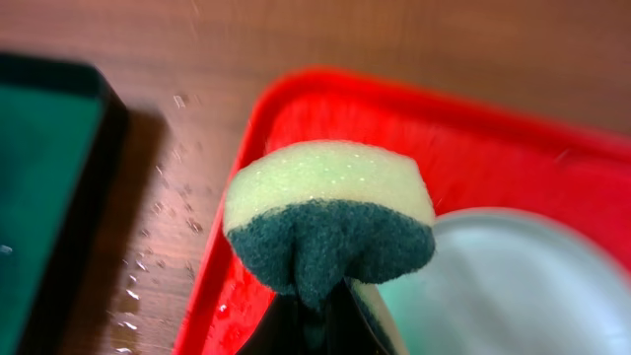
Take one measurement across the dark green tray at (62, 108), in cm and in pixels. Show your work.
Physical span ≈ 16.8 cm
Edge pixels: (63, 63), (63, 322)
Span in the image = 322 - 63 = 259 px
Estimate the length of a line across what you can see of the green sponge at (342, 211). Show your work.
Physical span ≈ 4.9 cm
Edge pixels: (240, 257), (420, 177)
Span in the image = √((420 - 240)² + (257 - 177)²) = 197 px
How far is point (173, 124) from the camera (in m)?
0.24
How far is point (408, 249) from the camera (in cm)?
8.1
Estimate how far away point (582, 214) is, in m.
0.23
